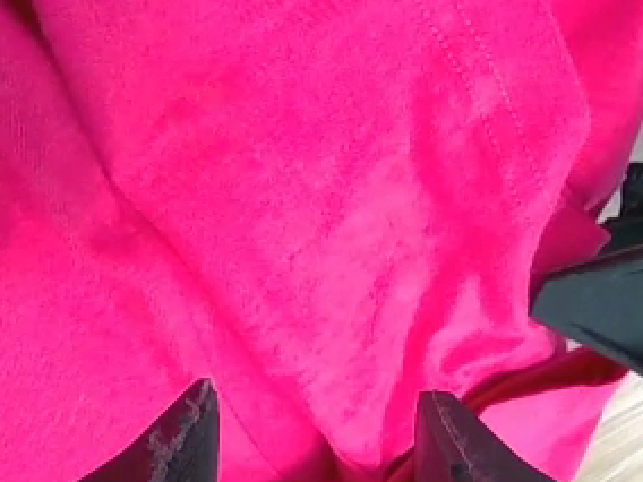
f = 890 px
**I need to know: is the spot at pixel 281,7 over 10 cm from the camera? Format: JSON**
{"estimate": true}

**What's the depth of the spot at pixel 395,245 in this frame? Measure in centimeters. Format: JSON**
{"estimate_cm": 20.9}

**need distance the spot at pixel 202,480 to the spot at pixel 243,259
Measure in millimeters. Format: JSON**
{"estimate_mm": 74}

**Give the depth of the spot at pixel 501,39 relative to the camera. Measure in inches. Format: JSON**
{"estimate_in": 7.3}

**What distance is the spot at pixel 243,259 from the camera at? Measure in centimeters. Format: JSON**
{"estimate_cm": 18.8}

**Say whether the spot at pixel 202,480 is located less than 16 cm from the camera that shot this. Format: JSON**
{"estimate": true}

